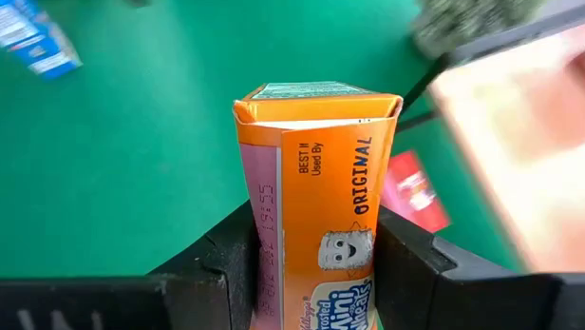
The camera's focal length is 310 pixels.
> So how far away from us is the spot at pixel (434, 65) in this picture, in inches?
Close to 10.0 inches.
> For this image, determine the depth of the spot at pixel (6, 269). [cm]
About 34.5 centimeters from the camera.
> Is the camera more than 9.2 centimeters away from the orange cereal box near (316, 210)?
no
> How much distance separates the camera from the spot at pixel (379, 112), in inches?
Estimated at 2.8 inches.
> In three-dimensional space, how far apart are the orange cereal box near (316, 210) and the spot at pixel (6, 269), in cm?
I get 44.2 centimeters.
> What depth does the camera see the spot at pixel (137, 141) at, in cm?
Roughly 39.3 centimeters from the viewpoint.
